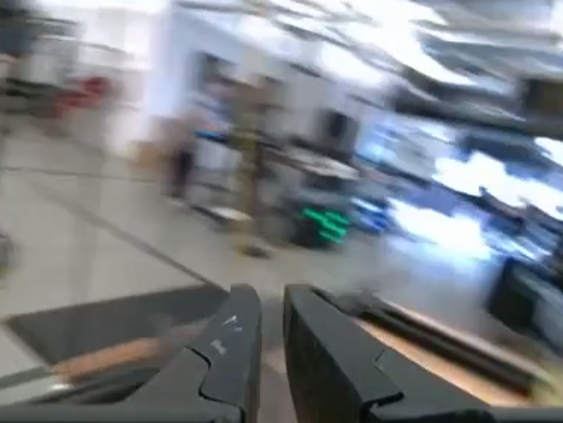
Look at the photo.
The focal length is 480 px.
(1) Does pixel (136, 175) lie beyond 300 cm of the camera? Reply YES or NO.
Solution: YES
